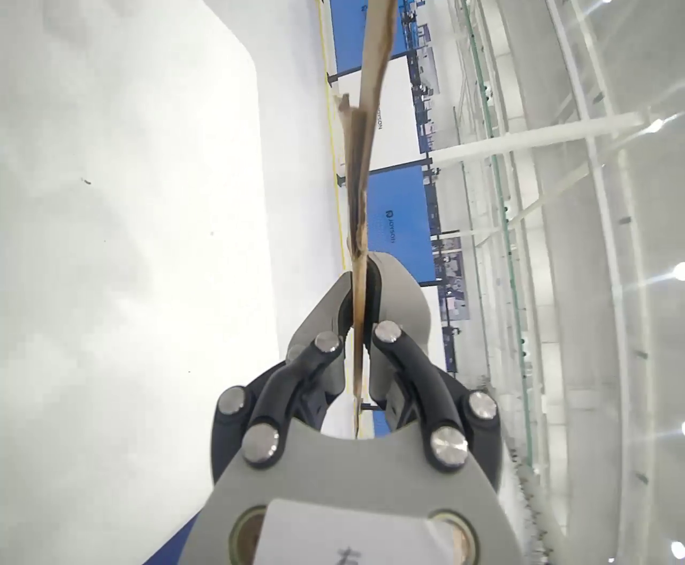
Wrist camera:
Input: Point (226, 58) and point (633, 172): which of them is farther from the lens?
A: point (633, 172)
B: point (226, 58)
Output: A
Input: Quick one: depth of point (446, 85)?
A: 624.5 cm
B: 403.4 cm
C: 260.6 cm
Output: B
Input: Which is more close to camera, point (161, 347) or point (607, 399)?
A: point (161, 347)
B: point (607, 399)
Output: A
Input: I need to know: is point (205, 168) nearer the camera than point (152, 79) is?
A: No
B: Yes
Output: A
